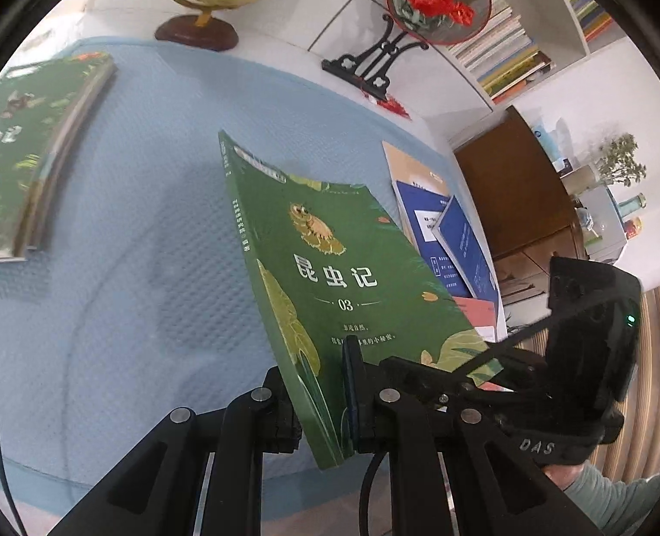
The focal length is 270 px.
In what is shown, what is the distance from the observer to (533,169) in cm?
46.8

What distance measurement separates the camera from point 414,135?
46.7cm

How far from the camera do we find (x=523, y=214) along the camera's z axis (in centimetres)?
49.4

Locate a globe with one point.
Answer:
[197,26]

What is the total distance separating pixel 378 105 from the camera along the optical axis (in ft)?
1.465

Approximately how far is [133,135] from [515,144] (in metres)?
0.757

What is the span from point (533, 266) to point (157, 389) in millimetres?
890

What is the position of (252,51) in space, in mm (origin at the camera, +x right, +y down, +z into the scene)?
(-117, -336, 297)

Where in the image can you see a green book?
[327, 263]

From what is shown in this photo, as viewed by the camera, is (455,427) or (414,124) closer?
(455,427)

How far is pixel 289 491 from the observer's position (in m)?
0.139

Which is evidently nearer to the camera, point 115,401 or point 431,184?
point 115,401

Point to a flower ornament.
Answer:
(436, 8)

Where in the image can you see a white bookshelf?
(508, 52)

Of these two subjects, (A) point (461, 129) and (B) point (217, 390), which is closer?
(B) point (217, 390)

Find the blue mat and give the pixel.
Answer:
(132, 228)

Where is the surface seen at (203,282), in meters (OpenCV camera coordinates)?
(-0.083, 0.009, 0.162)

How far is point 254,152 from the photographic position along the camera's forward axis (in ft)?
0.725

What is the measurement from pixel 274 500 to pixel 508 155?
782mm

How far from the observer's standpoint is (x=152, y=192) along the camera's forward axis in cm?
15.6

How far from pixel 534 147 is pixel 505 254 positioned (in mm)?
287

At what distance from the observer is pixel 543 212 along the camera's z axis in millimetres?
450
